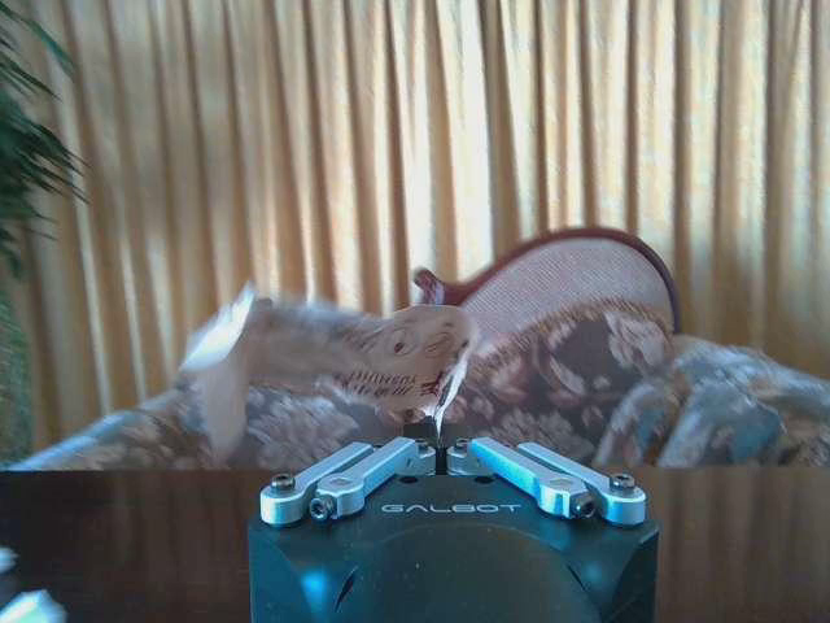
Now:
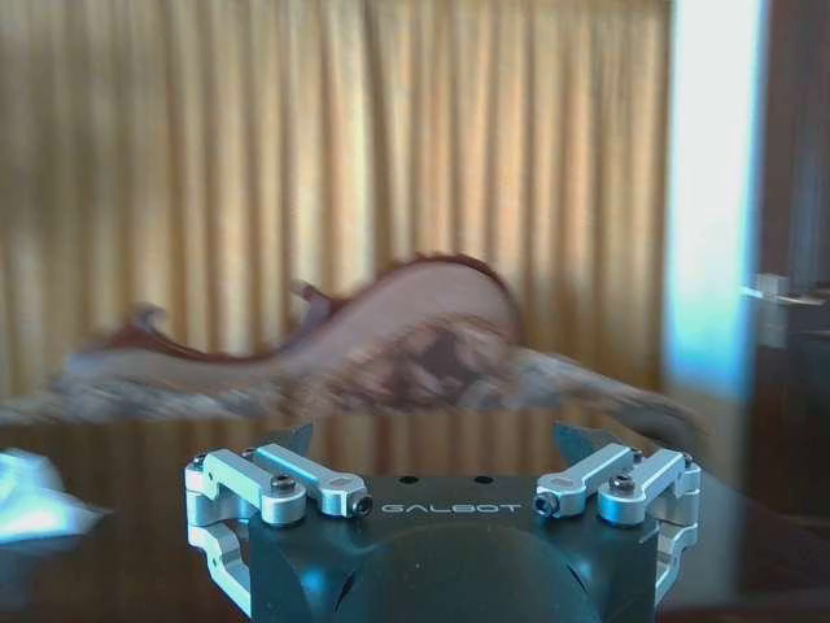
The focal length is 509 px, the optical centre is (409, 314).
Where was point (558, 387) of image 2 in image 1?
[755, 396]
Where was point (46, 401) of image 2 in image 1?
[171, 401]
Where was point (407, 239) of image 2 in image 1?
[534, 214]
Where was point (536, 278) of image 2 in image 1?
[690, 249]
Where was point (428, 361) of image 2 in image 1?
[569, 356]
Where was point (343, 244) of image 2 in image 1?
[459, 223]
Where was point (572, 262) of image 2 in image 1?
[738, 226]
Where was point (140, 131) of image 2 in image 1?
[249, 120]
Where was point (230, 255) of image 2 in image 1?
[341, 241]
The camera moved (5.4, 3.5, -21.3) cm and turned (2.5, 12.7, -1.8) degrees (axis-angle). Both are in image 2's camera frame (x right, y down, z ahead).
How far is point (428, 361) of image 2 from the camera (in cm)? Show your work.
Match in image 1: (569, 356)
Lens distortion: small
Without the rotation = (569, 356) rotated by (-2.5, -12.7, 1.8) degrees = (450, 379)
Parallax in x = 450 - 428 = 22 px
Pixels from centre = 450 - 409 = 41 px
Depth = (focal length · move right - pixels from centre · move ahead) / parallax = (509 · 5.4 - 41 · (-21.3)) / 22 = (2748.6 - (-873.3)) / 22 = 3621.9 / 22 = 164.6 cm
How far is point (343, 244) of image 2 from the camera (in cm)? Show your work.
Match in image 1: (459, 223)
Lens distortion: small
Without the rotation = (459, 223) rotated by (-2.5, -12.7, 1.8) degrees = (348, 245)
Parallax in x = 348 - 343 = 5 px, too small to triangulate
Estimated depth ≈ 239.2 cm
